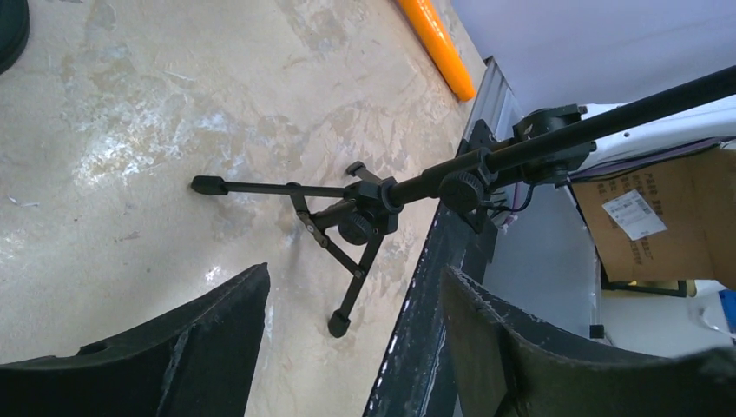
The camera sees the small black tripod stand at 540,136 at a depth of 0.18 m.
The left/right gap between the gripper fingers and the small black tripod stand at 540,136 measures 0.09 m right.
